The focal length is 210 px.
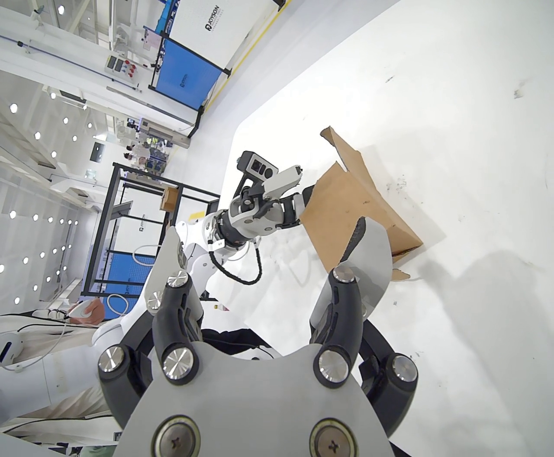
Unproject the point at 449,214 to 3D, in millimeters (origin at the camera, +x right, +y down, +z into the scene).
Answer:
(189, -8, 200)

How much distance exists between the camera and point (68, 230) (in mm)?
4583

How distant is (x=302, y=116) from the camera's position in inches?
17.38

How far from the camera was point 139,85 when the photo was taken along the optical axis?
3.222m

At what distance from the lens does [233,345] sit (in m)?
0.965

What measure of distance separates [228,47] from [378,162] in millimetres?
3364

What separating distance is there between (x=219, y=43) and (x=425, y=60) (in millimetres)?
3318

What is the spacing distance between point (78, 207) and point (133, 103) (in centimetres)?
303.3

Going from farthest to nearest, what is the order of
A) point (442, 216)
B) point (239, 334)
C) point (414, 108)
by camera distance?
1. point (239, 334)
2. point (414, 108)
3. point (442, 216)

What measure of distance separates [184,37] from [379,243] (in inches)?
143.87

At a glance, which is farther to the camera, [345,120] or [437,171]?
[345,120]

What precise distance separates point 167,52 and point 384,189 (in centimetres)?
376.5

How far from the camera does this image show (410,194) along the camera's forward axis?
0.772ft

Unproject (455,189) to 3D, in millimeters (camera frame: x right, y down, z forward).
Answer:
(196, -34, 198)

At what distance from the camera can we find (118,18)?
3107mm

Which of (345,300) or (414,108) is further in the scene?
(414,108)

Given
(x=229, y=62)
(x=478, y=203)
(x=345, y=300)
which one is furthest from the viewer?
(x=229, y=62)

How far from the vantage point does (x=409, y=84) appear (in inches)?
10.13

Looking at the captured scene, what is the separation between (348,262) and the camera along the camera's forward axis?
83mm

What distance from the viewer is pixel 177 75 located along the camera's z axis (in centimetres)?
312.3

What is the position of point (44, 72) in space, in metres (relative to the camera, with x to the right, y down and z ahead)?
(-2.732, -1.885, 2.330)

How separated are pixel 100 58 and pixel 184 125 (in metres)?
1.399
